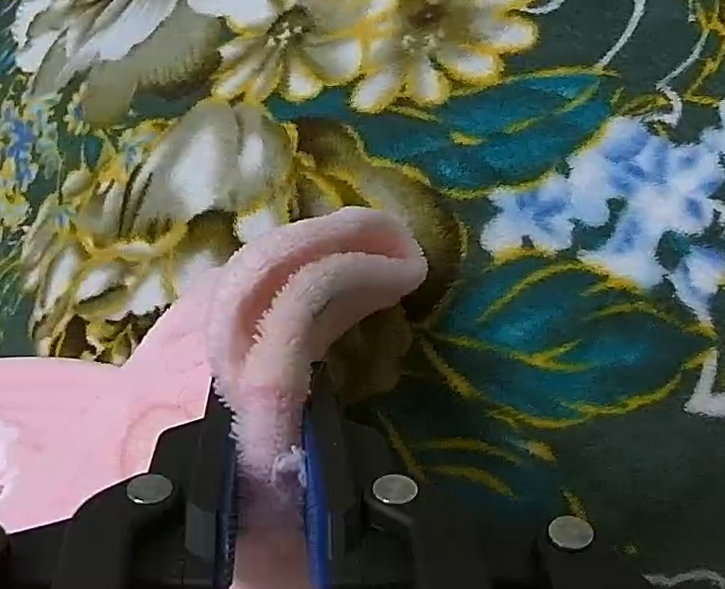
1. Need depth of the floral blanket seen at (533, 36) from the camera. Answer in a sentence.
I'd estimate 19.5 cm.
2. Need depth of point (453, 274) from the camera. Answer in a sentence.
I'd estimate 20.0 cm.
3. Need depth of point (615, 305) from the camera. Answer in a sentence.
I'd estimate 17.5 cm.
4. Need depth of point (114, 263) from the camera. Answer in a sentence.
I'd estimate 27.2 cm.
5. Need depth of point (17, 424) from the camera. Answer in a sentence.
I'd estimate 25.5 cm.
6. Need depth of point (129, 257) from the camera. Answer in a sentence.
I'd estimate 26.7 cm.
7. How far is point (72, 194) from me, looking through this camera? Tell me briefly.
29.6 cm, roughly.
